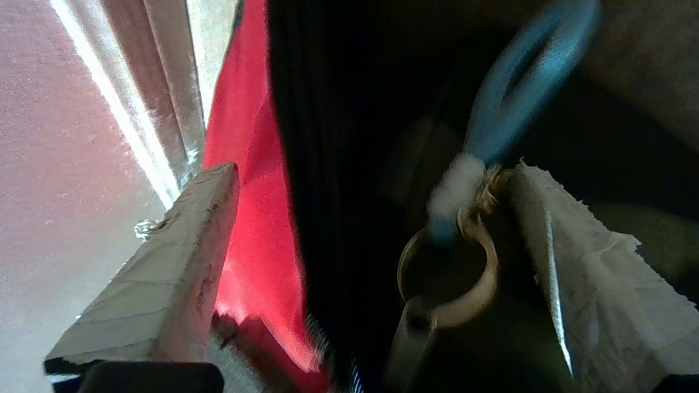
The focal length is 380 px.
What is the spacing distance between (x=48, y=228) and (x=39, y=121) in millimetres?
95

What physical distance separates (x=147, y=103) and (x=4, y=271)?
0.144 metres

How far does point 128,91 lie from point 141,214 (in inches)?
6.66

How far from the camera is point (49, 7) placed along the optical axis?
0.174 meters

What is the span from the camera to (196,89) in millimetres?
320

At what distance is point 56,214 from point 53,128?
0.251 ft

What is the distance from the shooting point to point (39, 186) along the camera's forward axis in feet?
0.760

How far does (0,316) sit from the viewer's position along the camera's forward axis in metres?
0.266

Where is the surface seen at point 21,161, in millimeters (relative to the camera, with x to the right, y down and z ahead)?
(-183, -19, 208)

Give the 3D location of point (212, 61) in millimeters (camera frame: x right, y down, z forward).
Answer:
(-101, -99, 281)

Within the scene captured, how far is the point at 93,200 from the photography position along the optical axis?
292 mm

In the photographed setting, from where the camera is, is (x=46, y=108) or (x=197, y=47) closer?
(x=46, y=108)

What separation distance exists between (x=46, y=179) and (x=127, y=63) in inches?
3.49

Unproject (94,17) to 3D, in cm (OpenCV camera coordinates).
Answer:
(-13.0, -9.1, 19.3)

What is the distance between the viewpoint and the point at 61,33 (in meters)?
0.188

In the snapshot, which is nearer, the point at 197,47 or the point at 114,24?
the point at 114,24

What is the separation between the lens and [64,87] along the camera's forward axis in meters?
0.207

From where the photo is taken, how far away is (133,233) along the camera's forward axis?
0.385 meters

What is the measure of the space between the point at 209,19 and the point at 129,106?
0.269 feet

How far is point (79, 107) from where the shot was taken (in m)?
0.226
